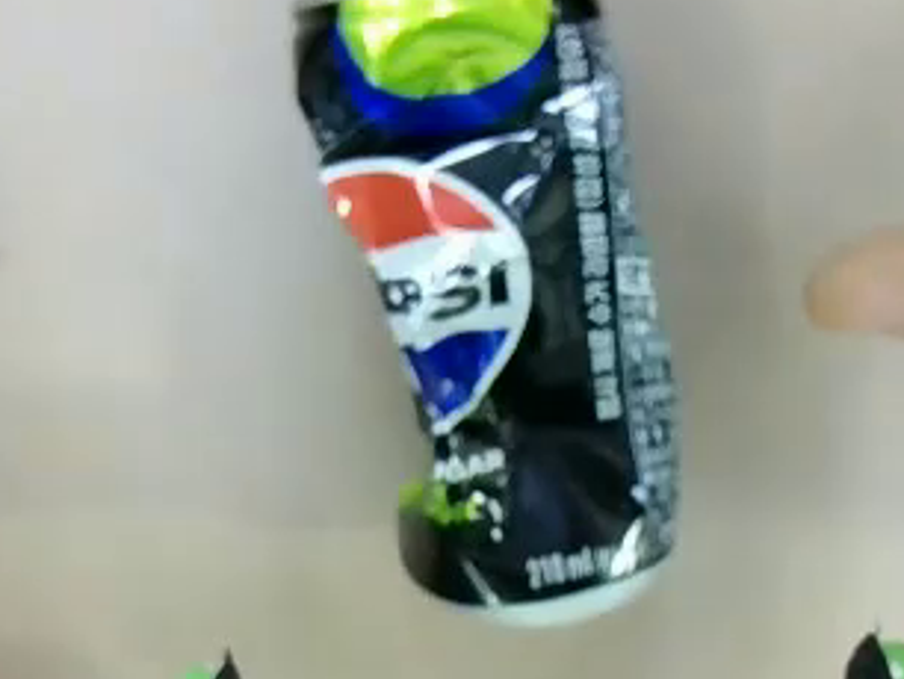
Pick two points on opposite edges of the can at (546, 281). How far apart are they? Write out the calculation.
Actual size ≈ 4.3 cm
Edge pixels: (387, 318), (647, 259)
Apparent size = √((647 − 387)² + (318 − 259)²) = 267 px
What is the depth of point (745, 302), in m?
0.223
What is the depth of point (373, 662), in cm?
23.3
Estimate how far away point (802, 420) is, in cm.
23.3
